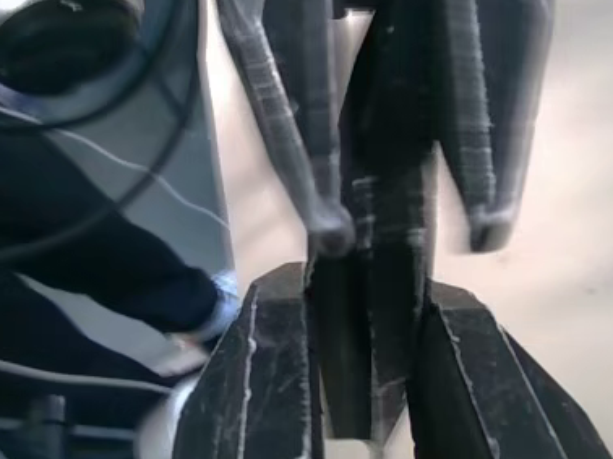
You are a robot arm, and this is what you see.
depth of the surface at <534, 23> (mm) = 69
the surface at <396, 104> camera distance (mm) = 71
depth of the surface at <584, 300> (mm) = 204
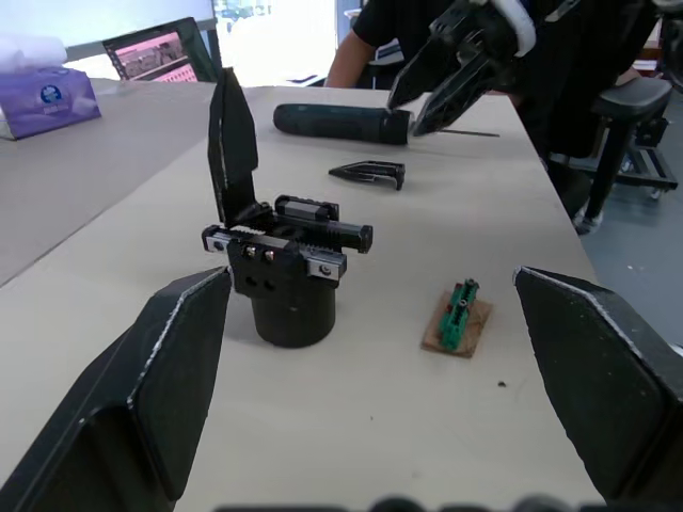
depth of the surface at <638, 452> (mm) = 62
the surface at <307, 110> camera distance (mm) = 507
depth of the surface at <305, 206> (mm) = 225
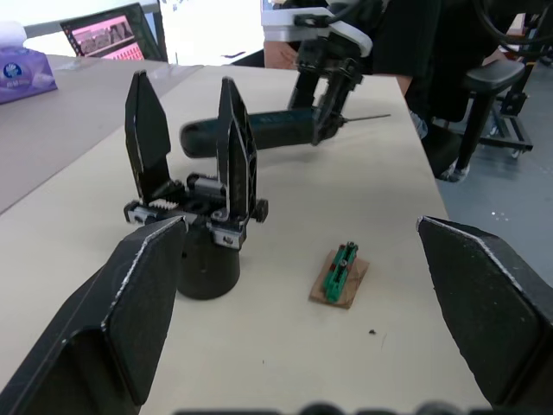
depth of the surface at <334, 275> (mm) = 225
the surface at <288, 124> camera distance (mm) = 338
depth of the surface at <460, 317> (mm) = 81
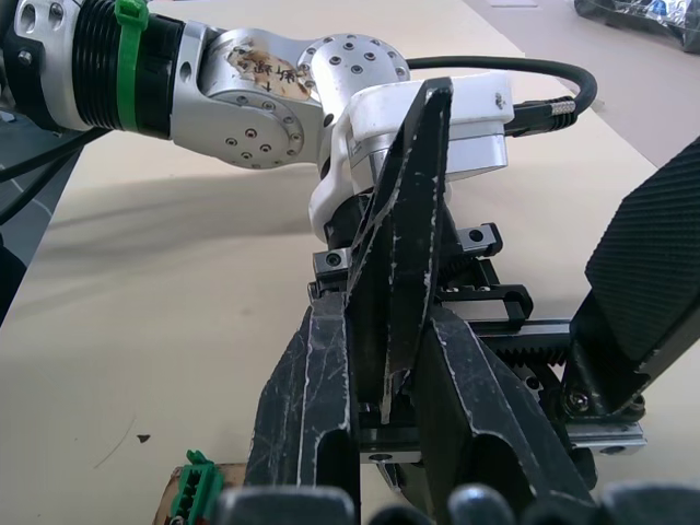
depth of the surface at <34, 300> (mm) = 213
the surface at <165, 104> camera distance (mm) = 194
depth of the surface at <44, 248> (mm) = 238
